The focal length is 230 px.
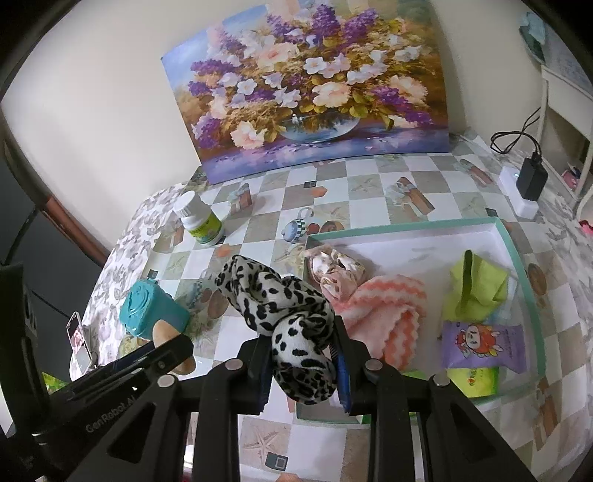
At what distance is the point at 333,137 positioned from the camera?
423 millimetres

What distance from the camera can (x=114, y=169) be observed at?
24.35 inches

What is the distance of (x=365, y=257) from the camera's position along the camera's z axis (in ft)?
0.97

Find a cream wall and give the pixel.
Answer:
[111,93]

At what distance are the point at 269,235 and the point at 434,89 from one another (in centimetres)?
44.5

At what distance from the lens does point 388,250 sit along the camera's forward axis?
293 mm

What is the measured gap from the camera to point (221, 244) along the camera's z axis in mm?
405

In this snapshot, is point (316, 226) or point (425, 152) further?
point (425, 152)

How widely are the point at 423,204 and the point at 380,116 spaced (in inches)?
8.20

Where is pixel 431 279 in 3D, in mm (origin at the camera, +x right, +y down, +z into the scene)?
(165, 22, 252)

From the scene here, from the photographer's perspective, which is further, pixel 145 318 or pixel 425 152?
pixel 425 152

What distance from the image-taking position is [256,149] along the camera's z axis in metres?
0.47

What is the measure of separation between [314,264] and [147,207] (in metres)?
0.68

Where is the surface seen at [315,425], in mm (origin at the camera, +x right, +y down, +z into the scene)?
(17, 176, 200)

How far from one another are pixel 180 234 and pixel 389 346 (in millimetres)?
469

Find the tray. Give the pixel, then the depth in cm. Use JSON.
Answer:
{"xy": [440, 252], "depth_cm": 26.6}

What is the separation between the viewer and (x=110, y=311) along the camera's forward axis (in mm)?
406

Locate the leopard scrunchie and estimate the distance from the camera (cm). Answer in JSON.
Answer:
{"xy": [282, 308], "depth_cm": 9.5}

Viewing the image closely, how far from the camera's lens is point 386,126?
0.38m

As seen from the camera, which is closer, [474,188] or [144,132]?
[474,188]
